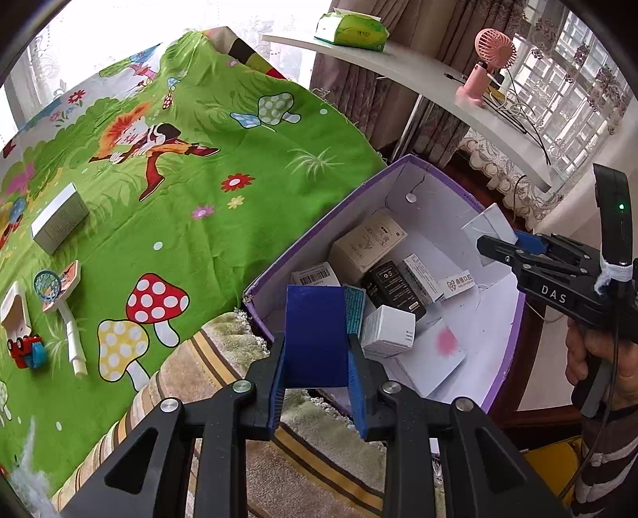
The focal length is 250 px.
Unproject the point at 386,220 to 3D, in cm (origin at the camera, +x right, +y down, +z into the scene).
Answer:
(9.8, -7.4, 31.8)

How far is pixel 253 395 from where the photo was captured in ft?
0.248

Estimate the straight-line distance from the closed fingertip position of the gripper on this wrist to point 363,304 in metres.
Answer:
0.167

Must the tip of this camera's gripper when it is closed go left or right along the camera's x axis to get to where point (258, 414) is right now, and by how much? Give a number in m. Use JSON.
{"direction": "left", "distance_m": 0.018}

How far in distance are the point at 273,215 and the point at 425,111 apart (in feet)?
2.150

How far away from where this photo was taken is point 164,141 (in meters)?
0.270

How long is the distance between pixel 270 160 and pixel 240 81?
157mm

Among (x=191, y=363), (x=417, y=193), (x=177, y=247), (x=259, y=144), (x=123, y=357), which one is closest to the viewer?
(x=191, y=363)

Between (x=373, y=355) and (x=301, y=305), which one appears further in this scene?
(x=373, y=355)

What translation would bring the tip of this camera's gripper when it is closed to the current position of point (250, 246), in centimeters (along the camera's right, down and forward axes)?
(-5.5, -5.9, 7.5)

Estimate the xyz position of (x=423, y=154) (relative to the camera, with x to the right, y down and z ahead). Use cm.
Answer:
(65.8, -73.7, 125.6)

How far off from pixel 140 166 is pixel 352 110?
37.66 inches

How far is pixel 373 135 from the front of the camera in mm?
1100

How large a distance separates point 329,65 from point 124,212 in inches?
33.28

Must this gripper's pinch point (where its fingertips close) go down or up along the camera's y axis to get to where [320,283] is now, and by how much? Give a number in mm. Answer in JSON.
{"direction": "up", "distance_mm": 27}

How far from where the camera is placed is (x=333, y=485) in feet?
0.281

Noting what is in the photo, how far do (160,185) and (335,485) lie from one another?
0.316m

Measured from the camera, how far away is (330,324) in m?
0.111

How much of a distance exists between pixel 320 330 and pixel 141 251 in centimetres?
19.8

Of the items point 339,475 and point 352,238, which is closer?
point 339,475

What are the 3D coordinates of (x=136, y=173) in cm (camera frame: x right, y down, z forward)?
(-23.2, -13.3, 23.8)

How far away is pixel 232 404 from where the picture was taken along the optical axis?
0.224ft

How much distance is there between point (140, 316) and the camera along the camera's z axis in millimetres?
170

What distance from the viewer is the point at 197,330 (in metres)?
0.174

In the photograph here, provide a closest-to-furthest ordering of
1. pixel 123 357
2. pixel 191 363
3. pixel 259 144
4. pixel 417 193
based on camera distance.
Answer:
pixel 191 363, pixel 123 357, pixel 259 144, pixel 417 193

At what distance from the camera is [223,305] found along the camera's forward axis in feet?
0.614

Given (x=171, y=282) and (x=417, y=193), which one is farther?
(x=417, y=193)
